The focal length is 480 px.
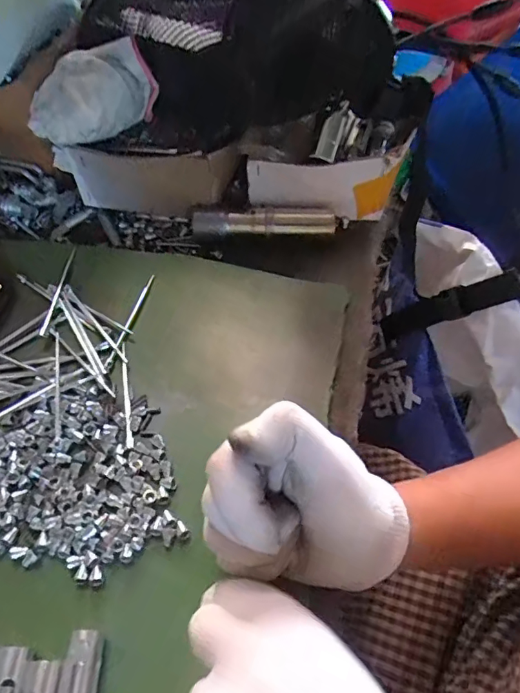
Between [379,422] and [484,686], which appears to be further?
[379,422]

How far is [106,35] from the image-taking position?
40.9cm

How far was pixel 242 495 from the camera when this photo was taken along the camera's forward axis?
0.701 feet

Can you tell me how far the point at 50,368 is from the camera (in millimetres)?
347

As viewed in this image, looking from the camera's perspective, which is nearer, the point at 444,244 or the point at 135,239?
the point at 135,239

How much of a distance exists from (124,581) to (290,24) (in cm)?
43.7

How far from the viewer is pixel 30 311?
0.386m

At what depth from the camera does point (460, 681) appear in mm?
326

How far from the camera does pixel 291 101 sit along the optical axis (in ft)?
1.498

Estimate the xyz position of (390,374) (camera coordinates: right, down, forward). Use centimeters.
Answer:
(16.0, 3.5, 59.2)

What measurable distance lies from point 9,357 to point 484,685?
0.390 meters

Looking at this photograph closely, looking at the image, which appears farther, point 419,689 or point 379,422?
point 379,422

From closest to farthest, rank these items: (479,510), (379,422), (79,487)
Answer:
(479,510) < (79,487) < (379,422)

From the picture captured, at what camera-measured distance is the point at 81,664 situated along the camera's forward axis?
0.243 m

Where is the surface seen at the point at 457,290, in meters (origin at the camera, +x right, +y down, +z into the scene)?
(0.222, -0.064, 0.543)

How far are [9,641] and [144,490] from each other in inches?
4.04

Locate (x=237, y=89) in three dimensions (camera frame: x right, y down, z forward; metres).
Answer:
(-0.021, -0.246, 0.460)

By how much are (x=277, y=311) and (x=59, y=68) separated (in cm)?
26.2

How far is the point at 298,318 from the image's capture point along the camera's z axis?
0.377 meters

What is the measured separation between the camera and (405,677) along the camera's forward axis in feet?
1.114

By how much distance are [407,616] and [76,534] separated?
24.4 cm

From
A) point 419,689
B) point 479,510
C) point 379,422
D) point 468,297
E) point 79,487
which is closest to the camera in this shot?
point 479,510

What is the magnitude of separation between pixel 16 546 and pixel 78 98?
1.052 ft
